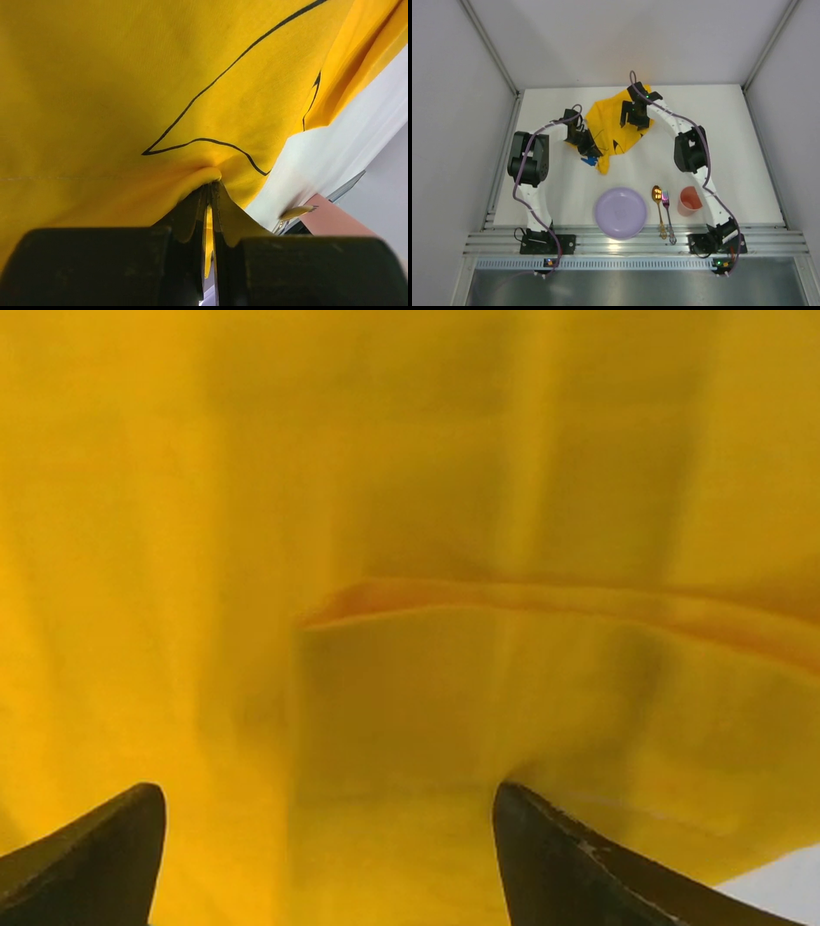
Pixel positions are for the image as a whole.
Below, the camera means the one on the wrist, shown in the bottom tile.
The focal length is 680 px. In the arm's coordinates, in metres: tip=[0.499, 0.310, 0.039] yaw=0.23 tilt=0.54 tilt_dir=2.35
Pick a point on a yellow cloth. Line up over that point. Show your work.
Yellow cloth: pixel (397, 505)
Spot straight below the gripper: (335, 778)
Gap right in the picture ≈ 0.011 m
Gap up in the picture ≈ 0.061 m
Picture right, in the arm's axes = (cos(yaw), sin(yaw)) = (cos(0.23), sin(0.23)) = (0.974, 0.228)
Picture up, in the arm's axes = (-sin(yaw), cos(yaw)) = (-0.228, 0.974)
Move = gap right × picture right + gap up × picture up = 0.011 × (0.974, 0.228) + 0.061 × (-0.228, 0.974) = (-0.003, 0.062) m
Goal = tip + move = (0.499, 0.310) + (-0.003, 0.062) = (0.496, 0.372) m
Length of the move = √((-0.003)² + 0.062²) = 0.062 m
Lined up before the move (within 0.02 m)? 0.062 ≥ 0.02, so no
